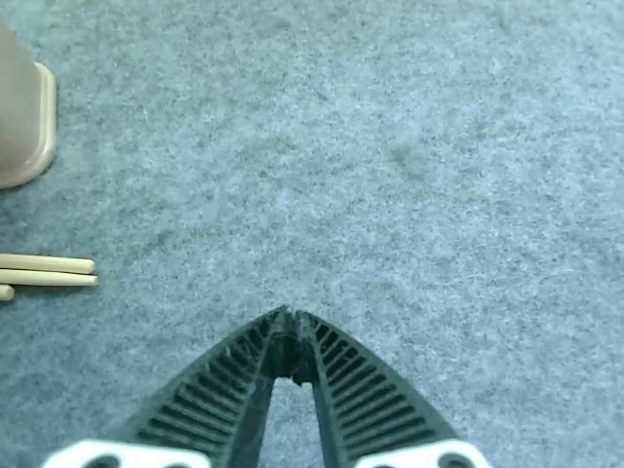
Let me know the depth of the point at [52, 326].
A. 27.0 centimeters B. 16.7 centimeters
B

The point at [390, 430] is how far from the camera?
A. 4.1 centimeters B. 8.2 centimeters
B

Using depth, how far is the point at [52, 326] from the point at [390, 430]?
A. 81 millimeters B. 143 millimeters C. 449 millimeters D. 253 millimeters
B

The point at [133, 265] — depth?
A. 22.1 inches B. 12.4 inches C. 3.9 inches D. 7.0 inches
D

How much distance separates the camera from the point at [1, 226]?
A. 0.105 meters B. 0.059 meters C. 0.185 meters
C

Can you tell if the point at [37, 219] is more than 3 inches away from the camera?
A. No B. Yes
B

